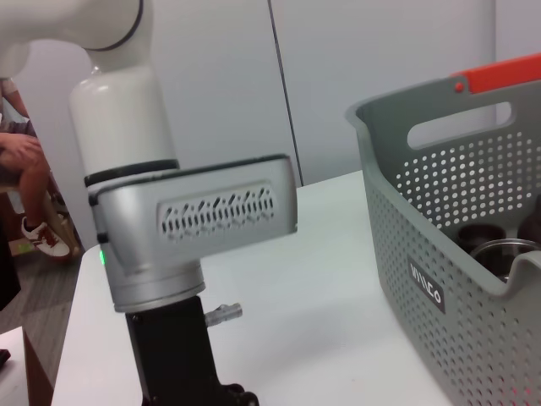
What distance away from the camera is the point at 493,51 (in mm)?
832

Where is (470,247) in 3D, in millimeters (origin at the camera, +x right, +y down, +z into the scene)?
(204, 43, 540)

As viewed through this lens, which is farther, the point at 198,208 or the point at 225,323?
the point at 225,323

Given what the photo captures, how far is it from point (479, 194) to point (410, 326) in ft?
0.654

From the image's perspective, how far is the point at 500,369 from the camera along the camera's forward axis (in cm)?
30.3

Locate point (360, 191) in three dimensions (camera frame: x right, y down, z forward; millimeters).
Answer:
(124, -21, 749)

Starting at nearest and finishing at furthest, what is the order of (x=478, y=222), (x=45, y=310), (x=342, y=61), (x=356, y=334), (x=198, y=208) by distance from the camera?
(x=198, y=208) < (x=356, y=334) < (x=478, y=222) < (x=342, y=61) < (x=45, y=310)

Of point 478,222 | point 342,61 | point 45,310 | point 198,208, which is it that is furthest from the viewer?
point 45,310

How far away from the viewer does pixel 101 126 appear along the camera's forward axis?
31.8cm

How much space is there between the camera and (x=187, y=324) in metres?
0.313

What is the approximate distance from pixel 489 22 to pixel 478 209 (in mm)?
396

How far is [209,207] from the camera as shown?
0.979ft

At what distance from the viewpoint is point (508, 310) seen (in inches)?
10.76

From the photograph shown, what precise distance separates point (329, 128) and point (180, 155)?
24.8 centimetres

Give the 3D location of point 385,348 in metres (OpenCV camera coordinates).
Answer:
(0.099, 0.127, 0.463)

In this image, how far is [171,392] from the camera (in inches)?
12.40

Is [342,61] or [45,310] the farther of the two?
[45,310]

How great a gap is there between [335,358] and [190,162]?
47.0 cm

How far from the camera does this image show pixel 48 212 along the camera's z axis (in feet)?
6.966

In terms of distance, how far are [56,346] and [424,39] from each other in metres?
1.455

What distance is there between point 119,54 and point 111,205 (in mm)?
105

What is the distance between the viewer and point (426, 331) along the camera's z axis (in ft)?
1.308
